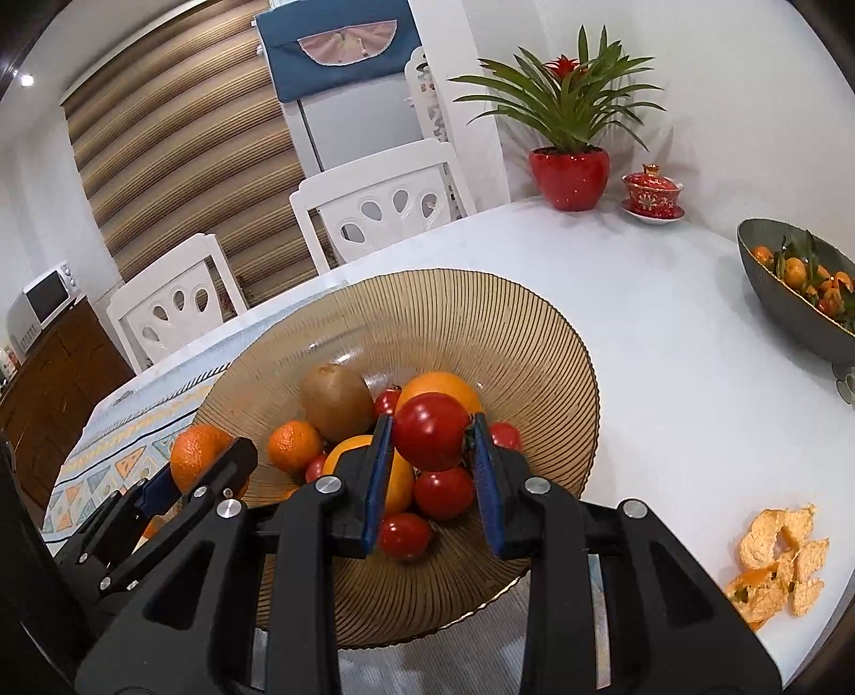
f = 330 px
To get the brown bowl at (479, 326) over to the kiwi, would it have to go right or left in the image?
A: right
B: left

B

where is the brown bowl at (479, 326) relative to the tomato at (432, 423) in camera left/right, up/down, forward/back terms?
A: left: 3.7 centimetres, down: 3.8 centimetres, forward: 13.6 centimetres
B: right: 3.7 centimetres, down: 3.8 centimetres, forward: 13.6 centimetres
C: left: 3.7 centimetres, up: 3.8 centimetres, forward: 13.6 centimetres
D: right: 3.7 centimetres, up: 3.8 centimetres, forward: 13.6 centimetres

D

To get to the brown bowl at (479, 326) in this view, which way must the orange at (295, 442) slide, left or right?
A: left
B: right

B

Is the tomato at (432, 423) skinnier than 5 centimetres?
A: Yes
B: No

A

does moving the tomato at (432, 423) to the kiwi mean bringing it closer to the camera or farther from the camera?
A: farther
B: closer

A

